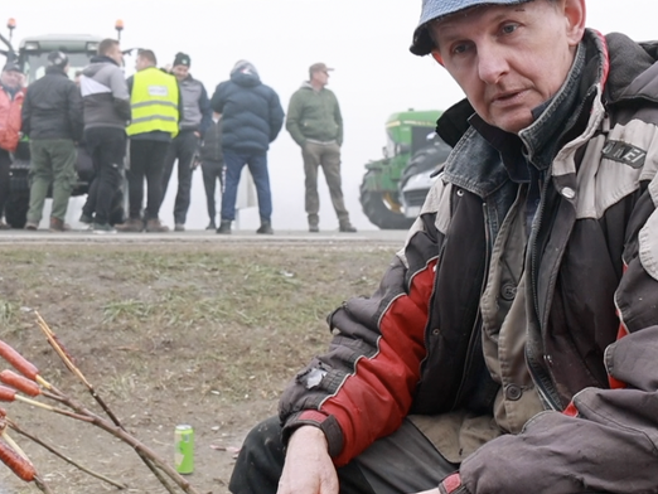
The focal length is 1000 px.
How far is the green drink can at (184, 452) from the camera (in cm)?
452.7
